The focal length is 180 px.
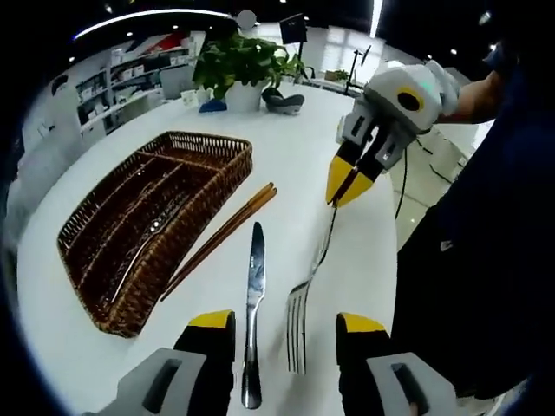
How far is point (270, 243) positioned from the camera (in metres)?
0.233

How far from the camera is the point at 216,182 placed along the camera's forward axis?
23.1 cm

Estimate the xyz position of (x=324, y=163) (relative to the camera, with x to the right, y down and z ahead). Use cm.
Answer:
(8.1, -12.9, 37.7)

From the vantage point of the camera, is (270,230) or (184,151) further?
(184,151)

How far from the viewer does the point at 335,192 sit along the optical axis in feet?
0.606

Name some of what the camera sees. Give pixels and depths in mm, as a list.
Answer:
- fork [305, 285]: 200 mm
- white table [295, 139]: 439 mm
- potted plant [244, 74]: 430 mm
- wicker basket [139, 230]: 198 mm
- knife [253, 310]: 176 mm

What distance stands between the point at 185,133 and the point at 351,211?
1.238 feet

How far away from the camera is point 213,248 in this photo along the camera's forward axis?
218 mm

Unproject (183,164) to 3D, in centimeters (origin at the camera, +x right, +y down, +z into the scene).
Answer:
(-16.8, -9.5, 25.3)

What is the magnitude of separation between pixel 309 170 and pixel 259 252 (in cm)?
20.5

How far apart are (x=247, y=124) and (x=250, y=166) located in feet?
0.854

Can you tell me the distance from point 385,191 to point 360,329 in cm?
33.4

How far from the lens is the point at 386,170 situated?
17.4 cm

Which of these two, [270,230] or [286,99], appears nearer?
[270,230]

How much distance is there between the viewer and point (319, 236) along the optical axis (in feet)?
0.820

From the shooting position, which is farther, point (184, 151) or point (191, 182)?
point (184, 151)

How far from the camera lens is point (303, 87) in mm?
1136

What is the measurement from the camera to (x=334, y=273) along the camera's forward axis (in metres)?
0.216
